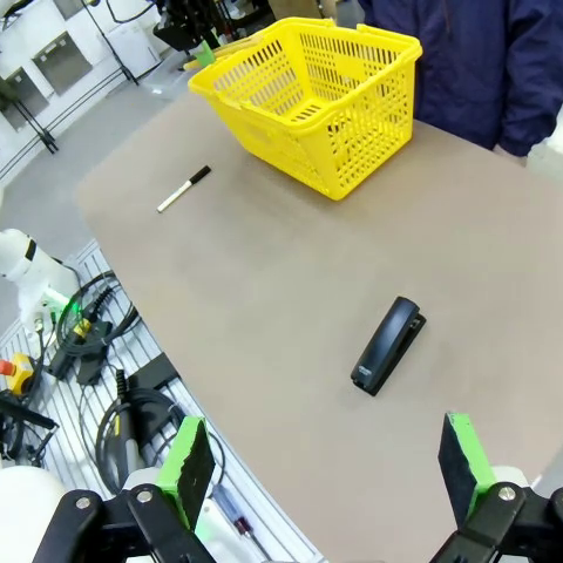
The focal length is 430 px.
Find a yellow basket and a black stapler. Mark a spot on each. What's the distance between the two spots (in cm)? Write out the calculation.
Yellow basket: at (331, 69), depth ≈ 73.4 cm
Black stapler: at (404, 321), depth ≈ 48.3 cm
Offset in the image plane ≈ 46.3 cm
Depth offset = 73.4 - 48.3 = 25.1 cm
Total distance = sqrt(offset in the image plane^2 + depth offset^2) = sqrt(46.3^2 + 25.1^2) = 52.7 cm
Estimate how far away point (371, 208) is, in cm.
65.3
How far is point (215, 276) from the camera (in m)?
0.673
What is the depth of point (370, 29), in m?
0.599
